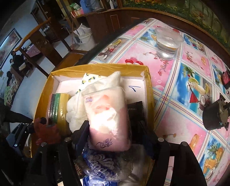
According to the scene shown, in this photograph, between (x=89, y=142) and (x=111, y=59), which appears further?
(x=111, y=59)

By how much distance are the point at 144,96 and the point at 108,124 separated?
10.0cm

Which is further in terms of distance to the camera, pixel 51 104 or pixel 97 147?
pixel 51 104

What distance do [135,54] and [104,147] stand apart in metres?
0.225

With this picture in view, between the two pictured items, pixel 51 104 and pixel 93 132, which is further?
pixel 51 104

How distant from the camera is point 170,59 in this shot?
0.191 meters

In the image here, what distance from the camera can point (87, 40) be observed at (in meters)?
1.395

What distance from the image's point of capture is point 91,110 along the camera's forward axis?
0.106 m

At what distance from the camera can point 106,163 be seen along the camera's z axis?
0.276 ft

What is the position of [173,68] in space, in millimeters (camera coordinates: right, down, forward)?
(153, -76, 178)

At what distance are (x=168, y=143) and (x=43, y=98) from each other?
24.6 cm

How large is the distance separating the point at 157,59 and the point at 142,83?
9.7 centimetres

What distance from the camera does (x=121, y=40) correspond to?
0.775ft

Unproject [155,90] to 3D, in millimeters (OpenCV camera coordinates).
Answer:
(85, -17, 168)

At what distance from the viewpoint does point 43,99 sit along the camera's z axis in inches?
6.38

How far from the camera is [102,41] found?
27.3 centimetres

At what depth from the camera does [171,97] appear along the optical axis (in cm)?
15.4
